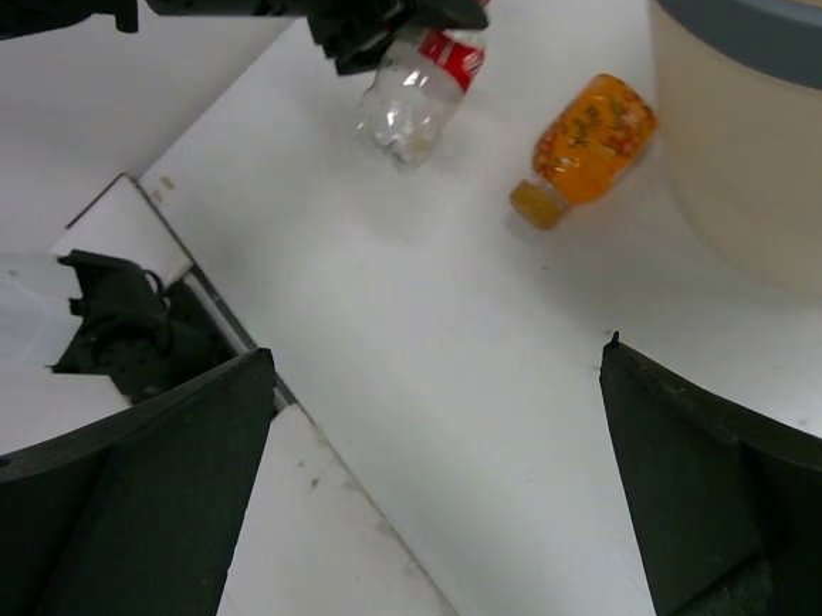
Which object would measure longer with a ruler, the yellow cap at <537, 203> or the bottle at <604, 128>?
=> bottle
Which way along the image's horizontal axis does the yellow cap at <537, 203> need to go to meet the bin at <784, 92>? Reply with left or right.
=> right
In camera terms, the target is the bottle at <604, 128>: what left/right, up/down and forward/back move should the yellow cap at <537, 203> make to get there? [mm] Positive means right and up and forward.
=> (+46, +52, -14)
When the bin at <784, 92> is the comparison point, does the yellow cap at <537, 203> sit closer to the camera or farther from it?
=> farther
